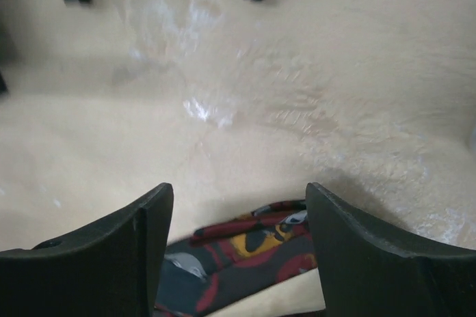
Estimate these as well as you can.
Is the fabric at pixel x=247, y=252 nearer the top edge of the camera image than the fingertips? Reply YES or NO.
NO.
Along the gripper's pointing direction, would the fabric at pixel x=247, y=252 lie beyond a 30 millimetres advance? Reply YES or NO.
NO.
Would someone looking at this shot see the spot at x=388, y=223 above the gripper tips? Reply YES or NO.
NO.
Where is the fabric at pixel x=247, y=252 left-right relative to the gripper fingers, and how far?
7 millimetres right.
